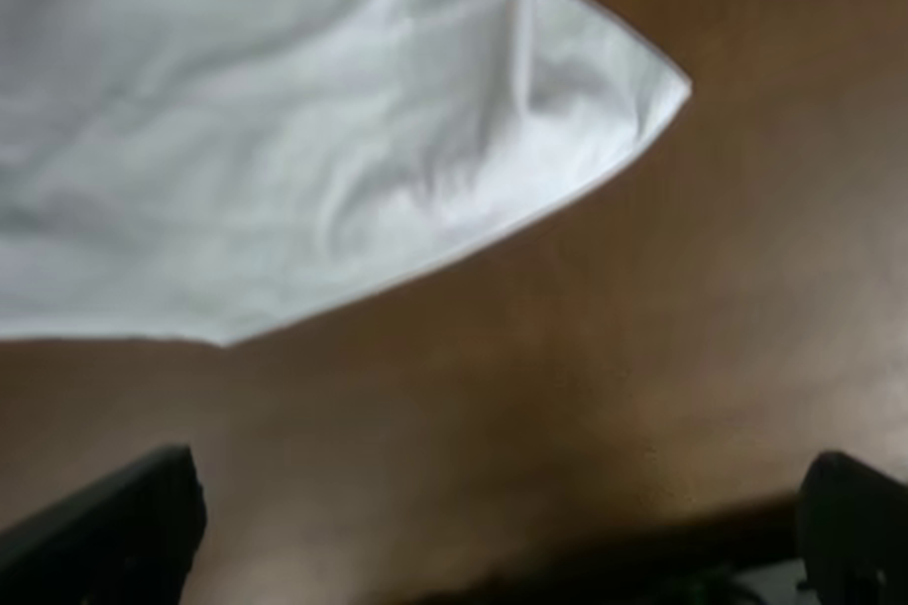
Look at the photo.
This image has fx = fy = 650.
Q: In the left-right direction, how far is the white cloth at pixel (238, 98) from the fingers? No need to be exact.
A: 141 mm to the left, approximately.
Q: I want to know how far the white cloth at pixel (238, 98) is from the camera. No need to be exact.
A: It's 341 mm away.
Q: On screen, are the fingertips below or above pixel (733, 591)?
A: The fingertips appear above pixel (733, 591) in the 2D image.
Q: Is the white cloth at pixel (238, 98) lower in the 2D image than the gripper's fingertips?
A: No.
